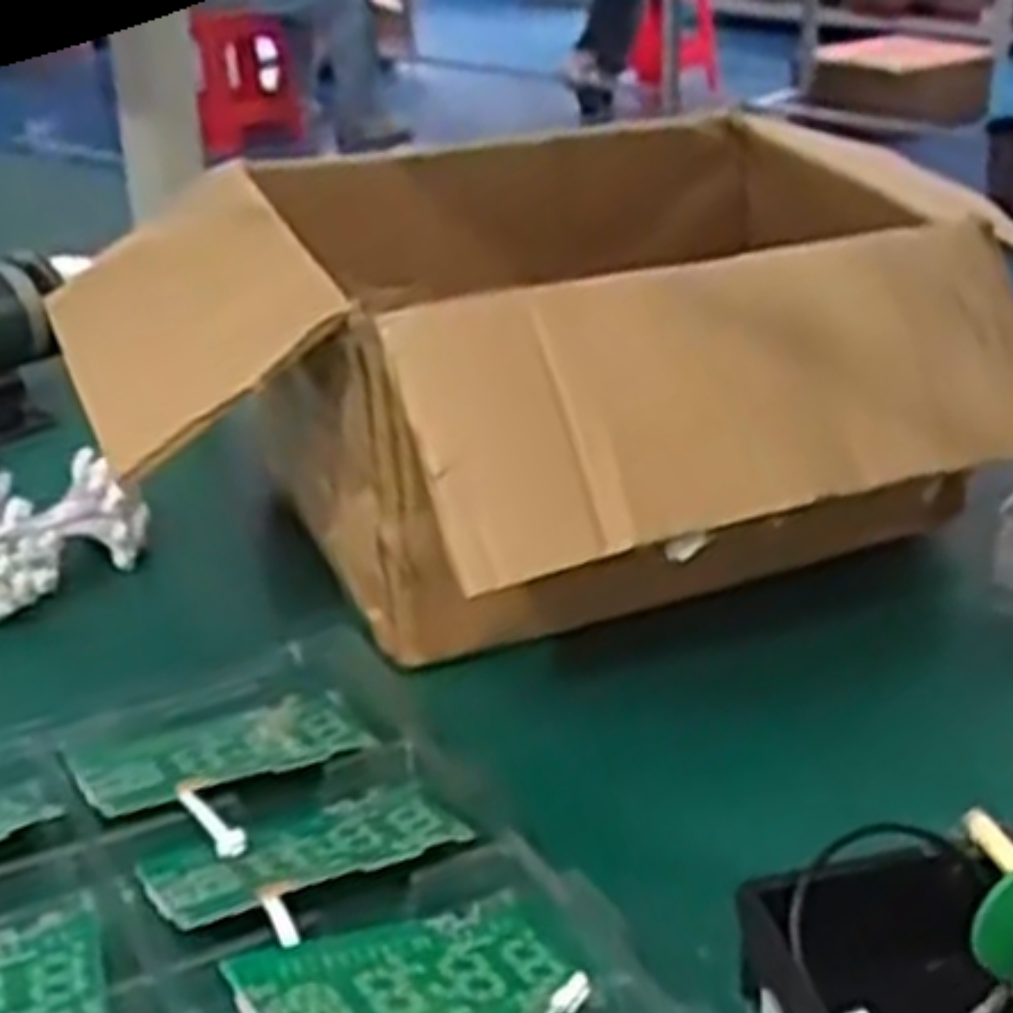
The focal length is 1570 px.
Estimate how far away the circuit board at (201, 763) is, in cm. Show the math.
Edges: (76, 786), (359, 718)
Physical span ≈ 14.6 cm
Span in the image = √((359 - 76)² + (786 - 718)²) = 291 px
Distance from the camera = focal length · physical span / span in the image = 1570 · 14.6 / 291 = 78.8 cm
